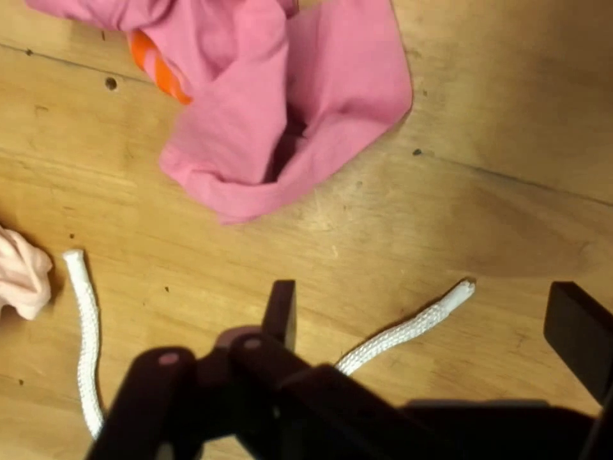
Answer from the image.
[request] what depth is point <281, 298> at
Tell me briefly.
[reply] Point <281, 298> appears at a camera distance of 14.2 cm.
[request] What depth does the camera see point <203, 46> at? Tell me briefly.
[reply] From the lens, point <203, 46> is about 28.2 cm away.
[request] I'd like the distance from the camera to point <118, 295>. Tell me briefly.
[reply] Point <118, 295> is at a depth of 42.0 cm.
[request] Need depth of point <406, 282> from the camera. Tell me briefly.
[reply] The photo places point <406, 282> at a depth of 35.6 cm.
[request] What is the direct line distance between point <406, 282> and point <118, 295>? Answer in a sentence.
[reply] The segment joining point <406, 282> and point <118, 295> has a length of 24.9 cm.
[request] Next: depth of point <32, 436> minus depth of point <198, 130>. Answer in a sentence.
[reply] Along the viewing axis, point <32, 436> lies beyond point <198, 130> by 20.0 cm.
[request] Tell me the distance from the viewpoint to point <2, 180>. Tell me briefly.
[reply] The camera is separated from point <2, 180> by 41.3 cm.
